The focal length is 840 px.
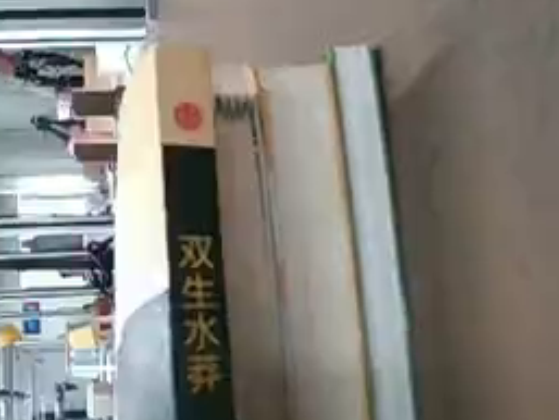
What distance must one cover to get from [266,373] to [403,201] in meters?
0.049

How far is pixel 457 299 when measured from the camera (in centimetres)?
16.2

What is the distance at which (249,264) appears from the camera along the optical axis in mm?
175

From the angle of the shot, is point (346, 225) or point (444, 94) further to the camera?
point (346, 225)

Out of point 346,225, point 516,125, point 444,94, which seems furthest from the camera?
point 346,225

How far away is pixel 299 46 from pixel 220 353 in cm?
15.6

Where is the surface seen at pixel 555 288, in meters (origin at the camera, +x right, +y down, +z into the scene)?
(0.040, 0.012, 0.129)

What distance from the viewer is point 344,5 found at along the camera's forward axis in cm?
22.7

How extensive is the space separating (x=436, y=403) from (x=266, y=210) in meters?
0.053

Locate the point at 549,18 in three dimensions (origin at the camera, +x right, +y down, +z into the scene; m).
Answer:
(0.039, -0.028, 0.130)

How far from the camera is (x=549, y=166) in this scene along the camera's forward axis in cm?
13.0

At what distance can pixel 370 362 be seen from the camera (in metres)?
0.181

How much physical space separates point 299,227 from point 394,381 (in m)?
0.038

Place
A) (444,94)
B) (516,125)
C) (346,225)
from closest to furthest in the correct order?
(516,125) < (444,94) < (346,225)

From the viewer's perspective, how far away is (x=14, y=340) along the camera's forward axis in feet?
16.074

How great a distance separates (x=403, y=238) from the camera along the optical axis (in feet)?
0.616

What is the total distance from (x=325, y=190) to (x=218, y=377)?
6.0 centimetres

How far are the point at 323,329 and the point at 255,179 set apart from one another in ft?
0.115

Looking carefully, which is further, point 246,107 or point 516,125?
point 246,107

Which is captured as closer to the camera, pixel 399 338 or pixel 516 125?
pixel 516 125

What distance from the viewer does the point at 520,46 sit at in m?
0.138

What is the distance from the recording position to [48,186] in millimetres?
5334

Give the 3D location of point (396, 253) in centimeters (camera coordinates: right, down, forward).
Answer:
(2.5, 1.0, 18.7)
